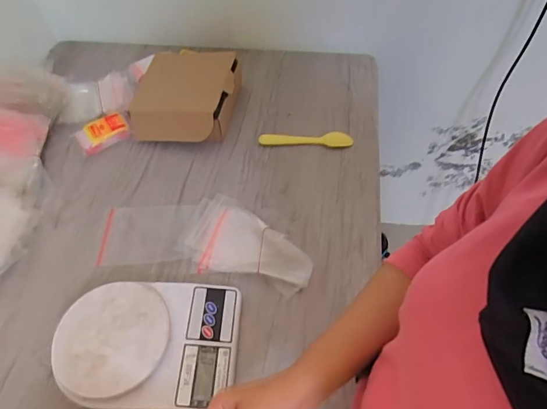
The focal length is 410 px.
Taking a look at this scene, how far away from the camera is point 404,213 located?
4.240ft

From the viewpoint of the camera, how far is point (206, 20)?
814 mm

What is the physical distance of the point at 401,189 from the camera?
1212 mm

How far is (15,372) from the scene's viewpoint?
0.495m

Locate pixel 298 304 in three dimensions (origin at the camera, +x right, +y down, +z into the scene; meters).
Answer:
(0.032, 0.128, 0.524)

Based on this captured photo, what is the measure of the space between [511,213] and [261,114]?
0.528 metres

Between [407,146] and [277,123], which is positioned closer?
[277,123]

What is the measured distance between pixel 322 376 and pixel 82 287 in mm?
350

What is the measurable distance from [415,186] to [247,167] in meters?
0.703

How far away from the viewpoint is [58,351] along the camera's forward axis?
0.464 metres

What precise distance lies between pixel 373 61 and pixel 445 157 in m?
0.414

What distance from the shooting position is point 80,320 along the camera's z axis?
1.595 ft

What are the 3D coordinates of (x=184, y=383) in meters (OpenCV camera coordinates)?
(-0.100, 0.202, 0.463)

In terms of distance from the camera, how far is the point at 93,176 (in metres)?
0.683

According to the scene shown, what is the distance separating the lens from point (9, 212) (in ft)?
1.892

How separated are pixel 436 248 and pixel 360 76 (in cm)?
50.0

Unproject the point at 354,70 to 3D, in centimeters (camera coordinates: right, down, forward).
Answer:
(16.0, -26.4, 80.7)

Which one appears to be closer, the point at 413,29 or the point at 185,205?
the point at 185,205

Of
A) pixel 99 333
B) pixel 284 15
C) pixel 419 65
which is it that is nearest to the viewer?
pixel 99 333

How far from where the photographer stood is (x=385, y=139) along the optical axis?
3.452 ft

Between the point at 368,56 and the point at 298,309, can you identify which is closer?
the point at 298,309

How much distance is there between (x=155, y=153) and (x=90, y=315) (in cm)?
31.0

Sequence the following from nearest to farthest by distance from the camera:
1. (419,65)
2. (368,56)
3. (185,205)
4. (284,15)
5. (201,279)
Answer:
1. (201,279)
2. (185,205)
3. (284,15)
4. (368,56)
5. (419,65)
